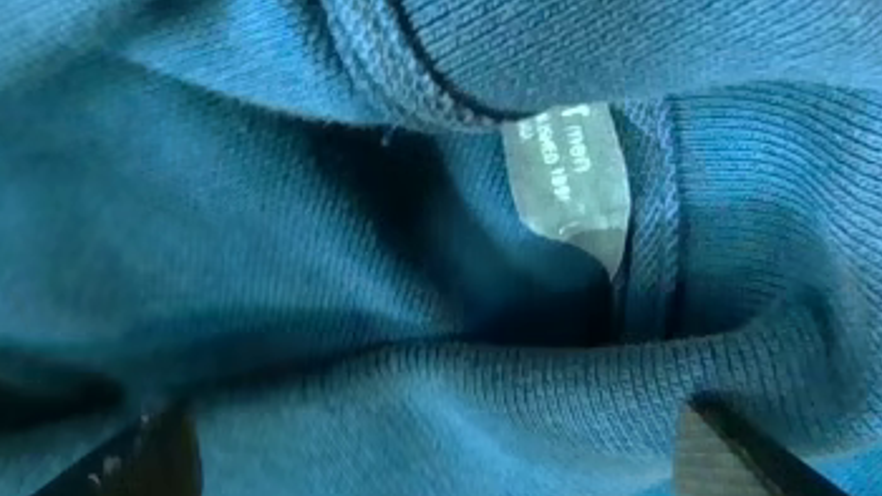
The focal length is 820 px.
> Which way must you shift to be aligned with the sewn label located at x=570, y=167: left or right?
Right
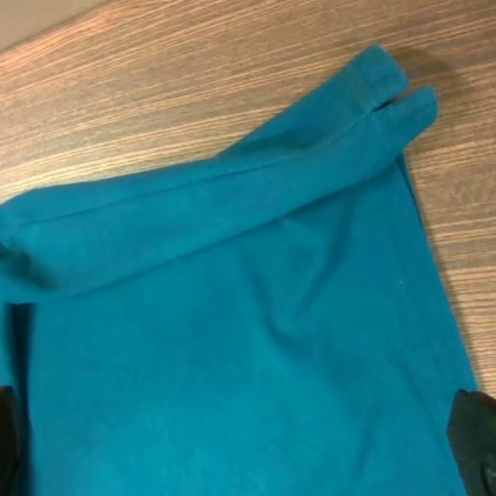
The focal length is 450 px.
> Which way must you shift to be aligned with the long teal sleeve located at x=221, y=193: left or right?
Left
